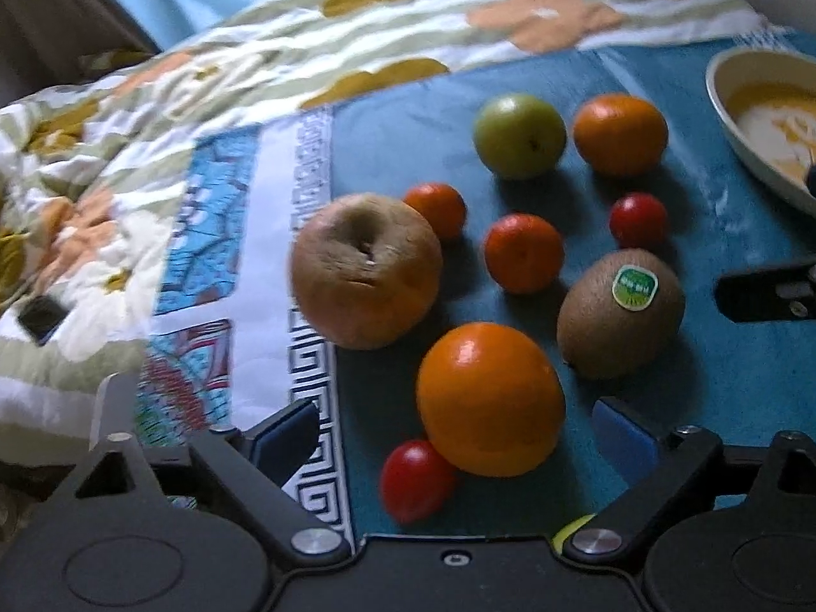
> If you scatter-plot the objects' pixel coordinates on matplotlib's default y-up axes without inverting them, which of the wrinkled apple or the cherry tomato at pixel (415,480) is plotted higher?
the cherry tomato
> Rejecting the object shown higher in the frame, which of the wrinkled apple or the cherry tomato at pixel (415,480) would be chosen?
the cherry tomato
